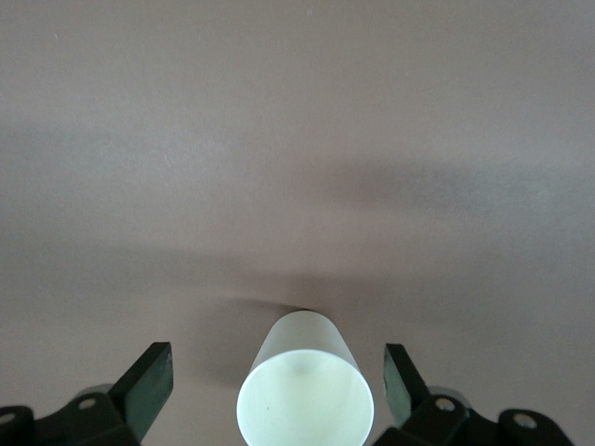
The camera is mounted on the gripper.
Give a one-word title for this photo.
Cup
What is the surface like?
It is a plain, smooth greyish-beige surface with soft shadows.
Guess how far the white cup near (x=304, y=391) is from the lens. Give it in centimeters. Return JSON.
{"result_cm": 26.9}
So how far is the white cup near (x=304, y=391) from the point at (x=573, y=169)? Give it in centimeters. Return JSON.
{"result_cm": 25.7}
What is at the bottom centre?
It is a white cup with its open end facing the camera.
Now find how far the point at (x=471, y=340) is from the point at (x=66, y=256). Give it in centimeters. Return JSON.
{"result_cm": 32.2}
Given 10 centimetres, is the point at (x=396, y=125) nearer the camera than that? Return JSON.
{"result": false}
